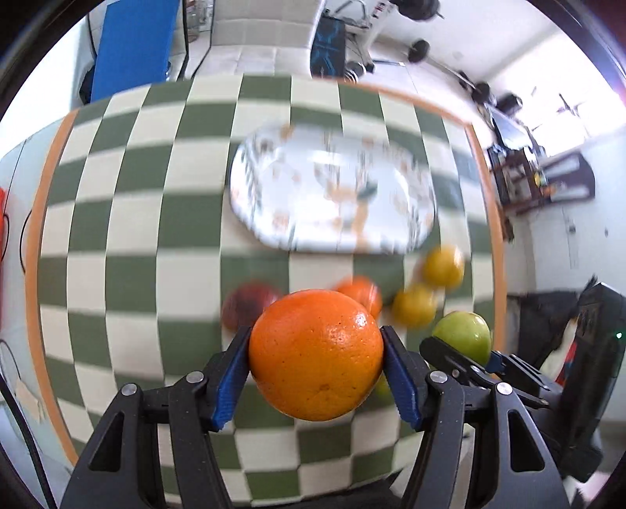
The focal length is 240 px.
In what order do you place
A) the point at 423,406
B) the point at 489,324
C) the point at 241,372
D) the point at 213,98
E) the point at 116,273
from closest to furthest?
1. the point at 423,406
2. the point at 241,372
3. the point at 116,273
4. the point at 213,98
5. the point at 489,324

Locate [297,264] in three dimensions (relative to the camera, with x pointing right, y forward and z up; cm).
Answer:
(-2.1, 27.9, 0.2)

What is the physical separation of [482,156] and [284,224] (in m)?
0.487

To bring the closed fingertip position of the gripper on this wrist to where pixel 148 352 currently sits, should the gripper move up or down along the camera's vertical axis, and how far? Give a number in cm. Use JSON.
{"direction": "down", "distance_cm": 6.7}

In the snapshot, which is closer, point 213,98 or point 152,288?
point 152,288

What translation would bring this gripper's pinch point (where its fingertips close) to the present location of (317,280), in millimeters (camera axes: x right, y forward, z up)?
(4, 154, 17)

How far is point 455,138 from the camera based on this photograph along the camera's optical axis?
0.391 m

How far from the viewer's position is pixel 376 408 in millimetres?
290

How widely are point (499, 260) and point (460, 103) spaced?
2.192 meters

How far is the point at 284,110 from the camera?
29.4cm

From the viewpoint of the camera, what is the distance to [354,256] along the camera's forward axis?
0.300 m

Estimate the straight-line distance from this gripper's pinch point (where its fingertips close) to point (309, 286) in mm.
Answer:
151

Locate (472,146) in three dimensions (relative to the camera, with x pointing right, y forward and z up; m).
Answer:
(0.358, 0.407, 0.271)

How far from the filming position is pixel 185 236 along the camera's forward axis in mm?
247

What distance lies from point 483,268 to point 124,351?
1.909 feet

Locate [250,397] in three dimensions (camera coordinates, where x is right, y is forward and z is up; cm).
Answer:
(-7.6, 25.0, -15.7)

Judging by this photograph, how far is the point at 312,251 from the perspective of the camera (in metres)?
0.285

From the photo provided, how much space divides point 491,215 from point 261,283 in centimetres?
46.5

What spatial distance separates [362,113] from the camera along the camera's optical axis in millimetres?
329

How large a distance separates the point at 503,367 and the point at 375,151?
0.303 metres

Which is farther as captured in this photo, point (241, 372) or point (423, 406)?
point (241, 372)

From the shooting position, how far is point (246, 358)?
0.319 feet

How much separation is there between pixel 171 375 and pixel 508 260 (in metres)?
2.138

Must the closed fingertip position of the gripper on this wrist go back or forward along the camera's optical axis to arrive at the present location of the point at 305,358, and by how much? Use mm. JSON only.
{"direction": "back", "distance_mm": 44}

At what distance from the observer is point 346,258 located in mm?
297

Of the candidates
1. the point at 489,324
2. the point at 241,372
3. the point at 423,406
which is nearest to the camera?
the point at 423,406

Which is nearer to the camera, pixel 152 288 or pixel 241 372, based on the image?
pixel 241 372
